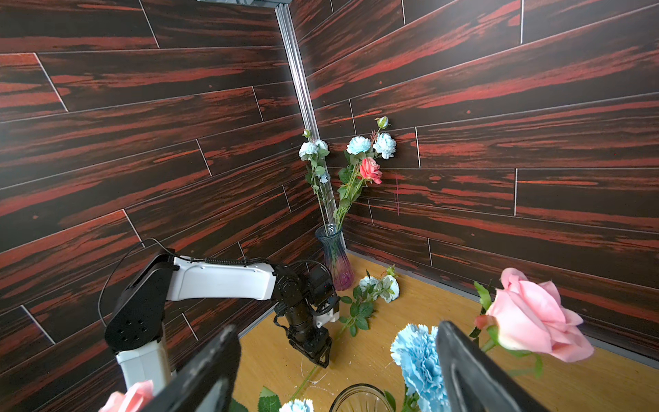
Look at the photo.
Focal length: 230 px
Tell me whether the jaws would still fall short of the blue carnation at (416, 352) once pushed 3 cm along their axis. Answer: yes
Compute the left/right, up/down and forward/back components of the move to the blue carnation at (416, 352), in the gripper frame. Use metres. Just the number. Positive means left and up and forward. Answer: -0.075, -0.122, 0.072
